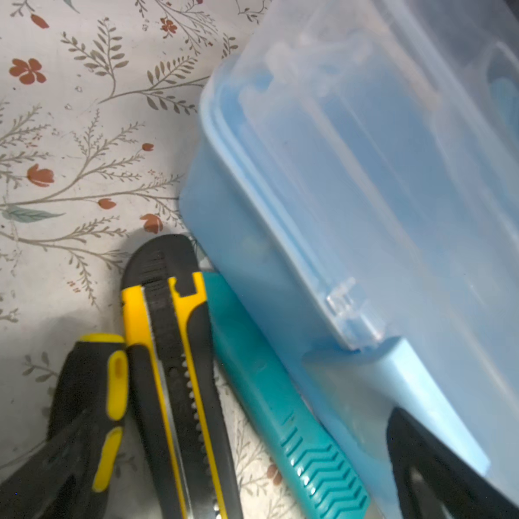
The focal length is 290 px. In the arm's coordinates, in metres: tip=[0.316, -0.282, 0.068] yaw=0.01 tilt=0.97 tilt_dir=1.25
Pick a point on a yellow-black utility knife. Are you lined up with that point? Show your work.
Yellow-black utility knife: at (174, 360)
Where the gripper would land if lowered vertically: (202, 421)
Offset right in the image ≈ -0.015 m
Offset up in the image ≈ 0.023 m
Image right, in the arm's axes = (cos(yaw), sin(yaw)) = (cos(0.01), sin(0.01)) = (1.000, 0.010)
Image up, in the arm's axes = (-sin(yaw), cos(yaw)) = (-0.010, 1.000)
Move = offset right · image right + offset up · image up = -0.015 · (1.000, 0.010) + 0.023 · (-0.010, 1.000) = (-0.015, 0.023) m
New position = tip + move = (0.316, -0.282) + (-0.015, 0.023) = (0.301, -0.259) m
Length of the move = √((-0.015)² + 0.023²) = 0.027 m
Lined up (within 0.02 m)? 0.027 ≥ 0.02, so no
